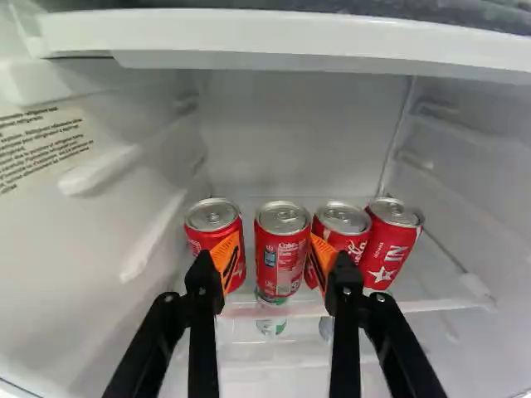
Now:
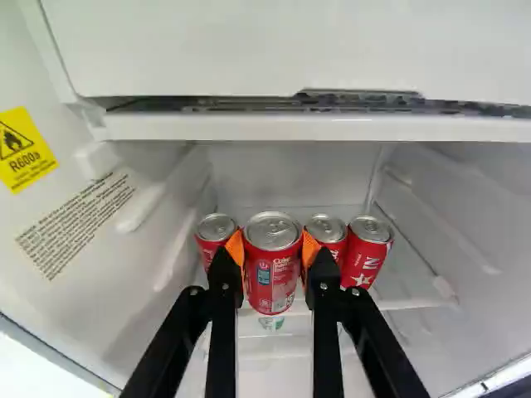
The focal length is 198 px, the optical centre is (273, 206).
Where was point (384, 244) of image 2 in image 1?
[414, 228]
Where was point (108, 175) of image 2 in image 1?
[48, 109]
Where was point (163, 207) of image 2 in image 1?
[138, 177]
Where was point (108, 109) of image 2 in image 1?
[51, 11]
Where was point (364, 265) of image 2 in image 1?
[386, 256]
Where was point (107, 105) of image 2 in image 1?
[50, 6]
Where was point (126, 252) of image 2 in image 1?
[74, 222]
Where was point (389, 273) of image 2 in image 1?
[405, 272]
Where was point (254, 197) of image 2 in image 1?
[253, 186]
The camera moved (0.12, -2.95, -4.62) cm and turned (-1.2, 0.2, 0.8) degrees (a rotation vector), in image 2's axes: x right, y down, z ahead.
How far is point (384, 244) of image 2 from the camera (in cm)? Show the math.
Match in image 1: (414, 228)
Lens distortion: small
Without the rotation = (414, 228) rotated by (1.2, -0.2, -0.8) degrees = (413, 222)
Disparity in x = 413 − 384 = 29 px
Pixels from centre = 413 − 273 = 140 px
Depth = (focal length × move right − pixels from centre × move ahead) / disparity = (198 × 0.12 − 140 × (-4.62)) / 29 = (23.76 − (-646.8)) / 29 = 670.56 / 29 = 23.1 cm
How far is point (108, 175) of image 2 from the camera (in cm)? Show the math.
Match in image 1: (48, 109)
Lens distortion: too large to triangulate
Depth by eye ≈ 14.6 cm
